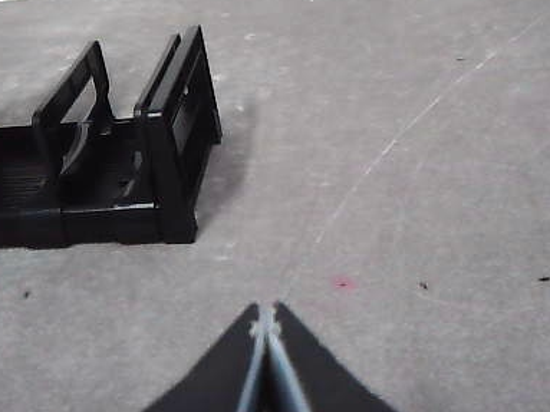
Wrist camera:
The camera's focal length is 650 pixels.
Q: For this image, determine the depth of the spot at x=259, y=389.
A: approx. 112 mm
Q: Estimate how far from the lens the spot at x=244, y=338 is.
A: approx. 111 mm
Q: Is the rack at x=105, y=168 at less than 200 mm from the camera? Answer yes or no.
A: no
